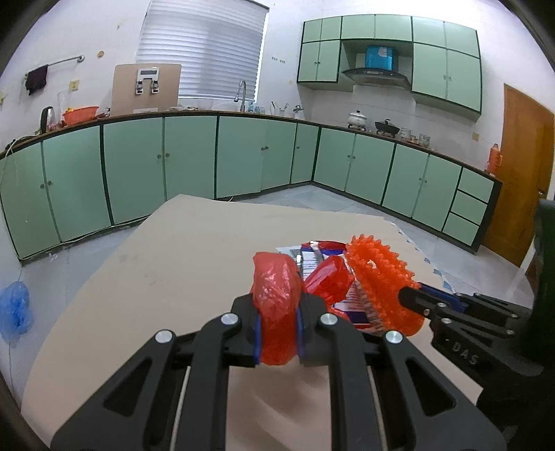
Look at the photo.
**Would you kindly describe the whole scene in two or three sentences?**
A kitchen with pale green cabinets and a dark-edged counter curves around a large tan table. Crumpled red items, an orange textured item and a patterned red, white and dark item are gathered near black mechanical equipment in the foreground. A window with closed blinds and a wooden door are in the background.

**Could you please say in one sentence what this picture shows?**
A black gripper is in front of a light tan table with red and orange items on it, in a kitchen with green cabinets.

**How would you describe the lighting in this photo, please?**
Bright and fairly even.

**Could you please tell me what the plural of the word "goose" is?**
The plural of "goose" is "geese".

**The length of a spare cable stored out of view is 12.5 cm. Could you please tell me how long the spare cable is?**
The spare cable is 12.5 cm long.

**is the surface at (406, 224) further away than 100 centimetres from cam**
Yep

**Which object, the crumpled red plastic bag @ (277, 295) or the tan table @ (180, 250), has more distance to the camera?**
the tan table

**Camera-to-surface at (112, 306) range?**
Around 18.4 centimetres.

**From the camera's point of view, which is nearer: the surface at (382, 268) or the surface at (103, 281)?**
Going with the surface at (382, 268).

